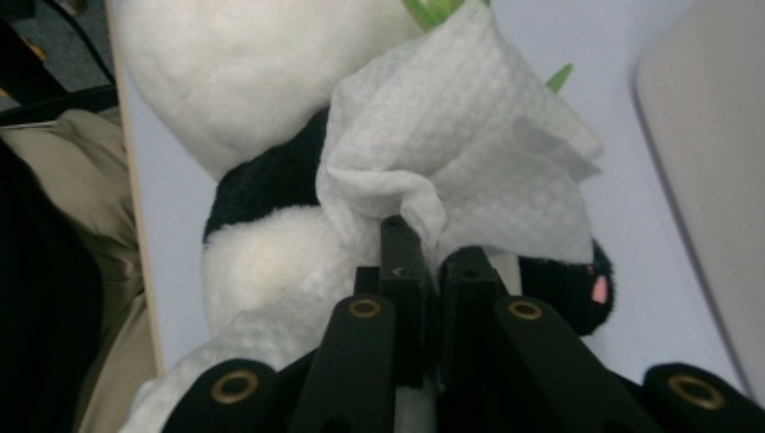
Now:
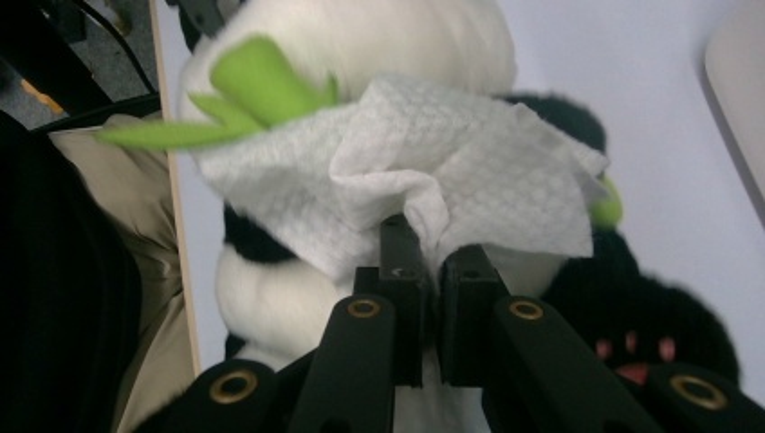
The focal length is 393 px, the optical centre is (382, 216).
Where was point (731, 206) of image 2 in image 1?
[654, 215]
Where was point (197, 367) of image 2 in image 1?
[161, 367]
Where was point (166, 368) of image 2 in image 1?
[130, 367]
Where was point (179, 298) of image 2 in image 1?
[141, 299]
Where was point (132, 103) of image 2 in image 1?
[88, 95]
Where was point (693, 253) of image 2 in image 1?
[620, 257]
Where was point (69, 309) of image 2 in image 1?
[26, 312]
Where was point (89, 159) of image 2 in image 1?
[43, 157]
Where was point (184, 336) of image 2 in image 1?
[148, 334]
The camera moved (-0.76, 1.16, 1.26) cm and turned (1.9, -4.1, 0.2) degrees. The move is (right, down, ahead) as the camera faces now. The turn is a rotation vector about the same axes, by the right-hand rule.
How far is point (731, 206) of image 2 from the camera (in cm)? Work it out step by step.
In image 1: (654, 215)
Lens distortion: small
Without the rotation = (654, 215) rotated by (-1.9, 4.1, -0.2) degrees = (698, 227)
Parallax in x = 698 - 731 = -33 px
Pixels from centre = 698 - 382 = 316 px
Depth = (focal length * move right - pixels from centre * move ahead) / parallax = (393 * (-0.76) - 316 * 1.26) / (-33) = (-298.68 - 398.16) / (-33) = -696.84 / (-33) = 21.1 cm
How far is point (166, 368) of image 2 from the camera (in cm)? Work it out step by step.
In image 1: (130, 367)
Lens distortion: small
Without the rotation = (130, 367) rotated by (-1.9, 4.1, -0.2) degrees = (166, 376)
Parallax in y = 376 - 368 = 8 px, too small to triangulate
Estimated depth: about 31.1 cm
